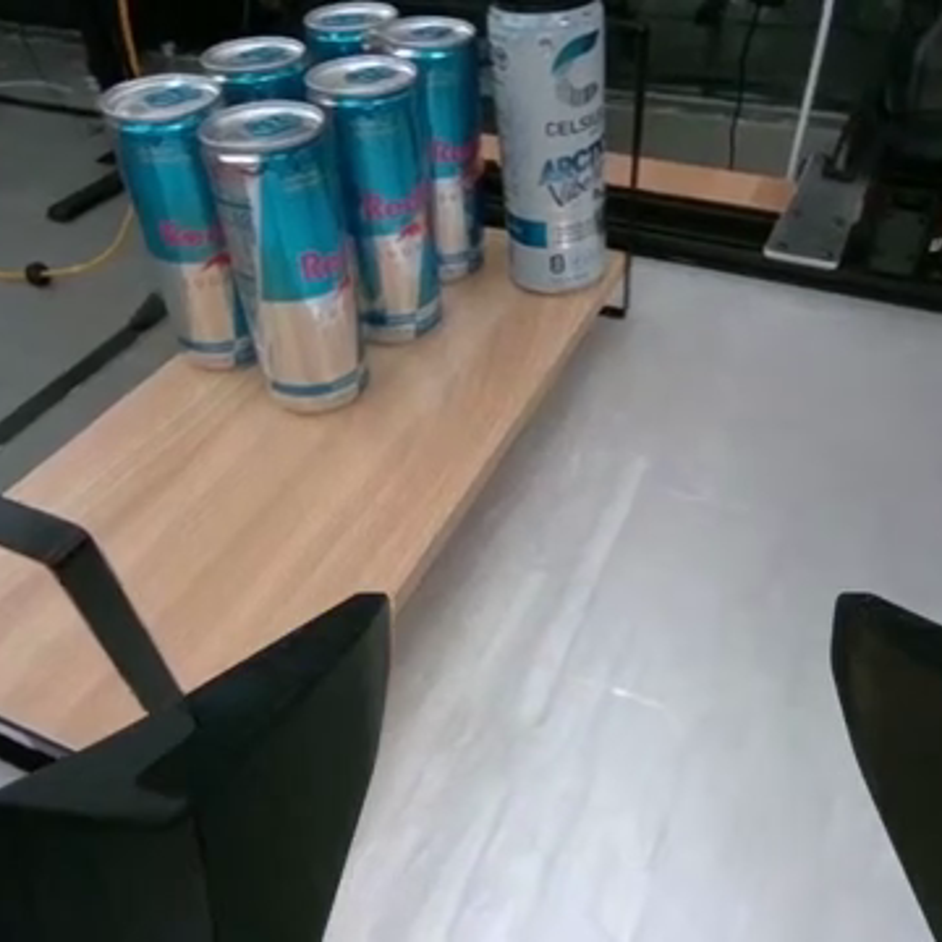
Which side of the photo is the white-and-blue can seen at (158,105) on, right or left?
left
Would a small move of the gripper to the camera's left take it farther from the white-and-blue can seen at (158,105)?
no
